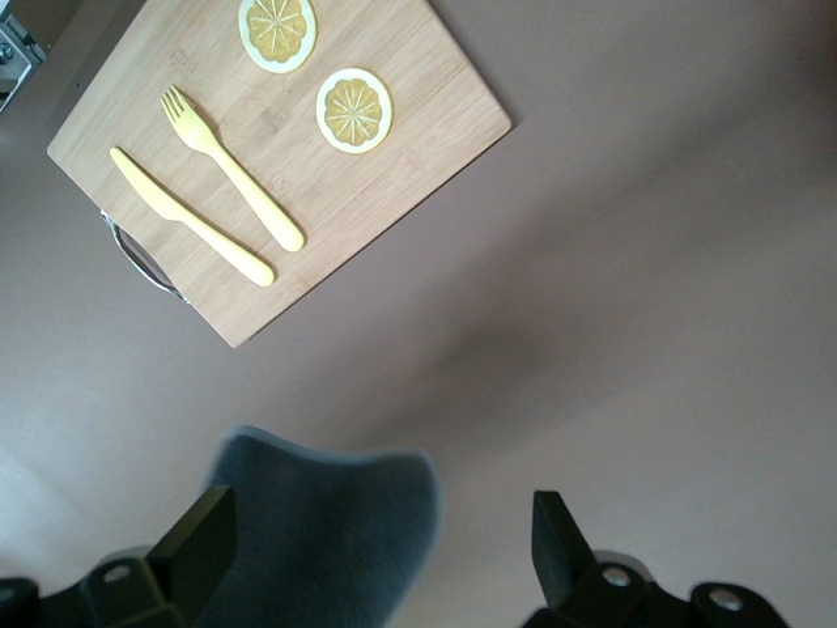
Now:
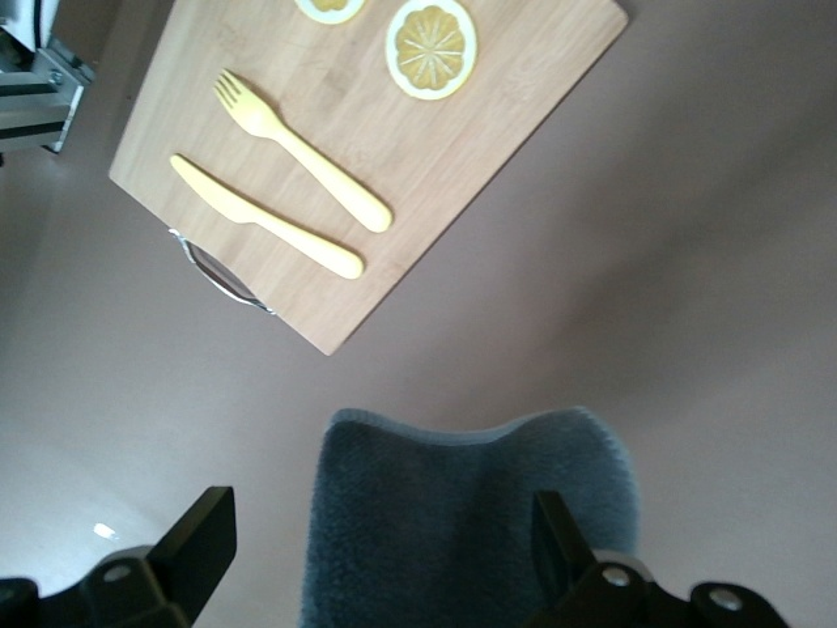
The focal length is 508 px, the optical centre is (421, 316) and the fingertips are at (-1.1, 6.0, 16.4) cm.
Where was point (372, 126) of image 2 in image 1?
[297, 162]
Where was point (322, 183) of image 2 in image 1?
[247, 201]
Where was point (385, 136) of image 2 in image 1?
[307, 173]
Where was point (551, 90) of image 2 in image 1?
[446, 166]
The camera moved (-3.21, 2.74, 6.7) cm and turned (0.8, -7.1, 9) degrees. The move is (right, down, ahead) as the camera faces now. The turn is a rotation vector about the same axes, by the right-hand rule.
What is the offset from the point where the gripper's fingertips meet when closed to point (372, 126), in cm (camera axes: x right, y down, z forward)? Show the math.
Same point in image 1: (297, 162)
Lens distortion: small
With the camera's turn undone = (297, 162) rotated by (-0.8, 7.1, -9) degrees = (341, 189)
Shift in y = 189 - 126 = 63 px
Pixels from centre = 189 - 316 = -127 px
Depth = (focal length * move down - pixels from centre * move ahead) / shift = (508 * 2.74 - (-127) * 6.7) / 63 = (1391.92 - (-850.9)) / 63 = 2242.82 / 63 = 35.6 cm
Right of the camera = (x - centre x) * depth / focal length = (372 - 421) * 35.6 / 508 = -3.4 cm
Down from the camera = (y - centre y) * depth / focal length = (126 - 316) * 35.6 / 508 = -13.3 cm
Offset = (right, down, depth) - fingertips = (-3.4, -13.3, 35.6) - (-1.1, 6.0, 16.4) = (-2.3, -19.3, 19.2) cm
Is that point where the fingertips would close? no
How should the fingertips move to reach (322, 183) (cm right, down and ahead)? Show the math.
Same point in image 1: (247, 201)
Lens distortion: small
With the camera's turn undone = (247, 201) rotated by (-0.8, 7.1, -9) degrees = (300, 235)
Shift in y = 235 - 183 = 52 px
Pixels from centre = 235 - 316 = -81 px
Depth = (focal length * move down - pixels from centre * move ahead) / shift = (508 * 2.74 - (-81) * 6.7) / 52 = (1391.92 - (-542.7)) / 52 = 1934.62 / 52 = 37.2 cm
Right of the camera = (x - centre x) * depth / focal length = (322 - 421) * 37.2 / 508 = -7.2 cm
Down from the camera = (y - centre y) * depth / focal length = (183 - 316) * 37.2 / 508 = -9.7 cm
Offset = (right, down, depth) - fingertips = (-7.2, -9.7, 37.2) - (-1.1, 6.0, 16.4) = (-6.1, -15.7, 20.8) cm
Is that point where the fingertips would close? no
